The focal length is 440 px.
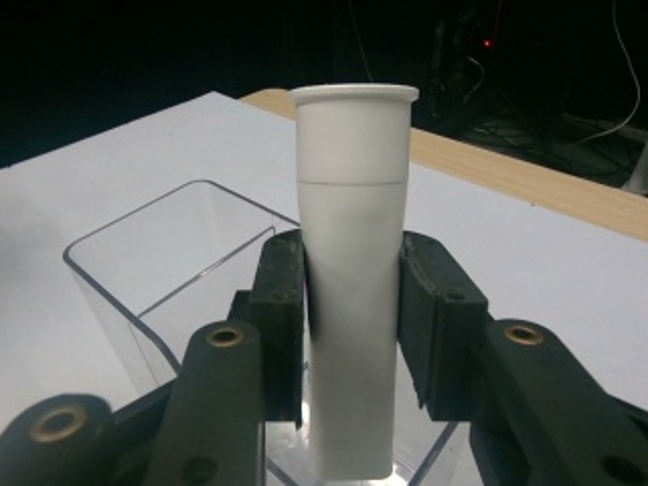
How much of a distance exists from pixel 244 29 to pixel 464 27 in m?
0.974

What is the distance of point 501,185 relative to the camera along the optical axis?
395 mm

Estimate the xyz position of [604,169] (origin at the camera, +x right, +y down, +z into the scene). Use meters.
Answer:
(0.943, -0.249, 1.500)

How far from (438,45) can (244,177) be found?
136.0cm

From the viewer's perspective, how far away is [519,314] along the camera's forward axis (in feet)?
0.847

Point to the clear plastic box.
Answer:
[156,260]

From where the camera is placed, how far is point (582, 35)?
1.292 metres

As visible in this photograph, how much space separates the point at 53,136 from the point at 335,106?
31.81 inches

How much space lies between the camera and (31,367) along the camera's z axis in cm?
24.5

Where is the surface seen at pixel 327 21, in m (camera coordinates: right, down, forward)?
(0.009, -0.652, 1.289)

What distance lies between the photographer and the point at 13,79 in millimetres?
659

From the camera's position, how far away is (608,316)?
0.252 meters

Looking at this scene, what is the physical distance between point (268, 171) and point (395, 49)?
1184 mm

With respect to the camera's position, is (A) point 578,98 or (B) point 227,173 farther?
(A) point 578,98

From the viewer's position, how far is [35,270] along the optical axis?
314 mm

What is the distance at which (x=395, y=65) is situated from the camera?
1.454 m

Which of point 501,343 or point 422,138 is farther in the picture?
point 422,138

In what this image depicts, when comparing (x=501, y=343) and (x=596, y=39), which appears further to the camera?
(x=596, y=39)

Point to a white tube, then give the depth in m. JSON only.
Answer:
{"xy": [353, 274], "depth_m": 0.091}
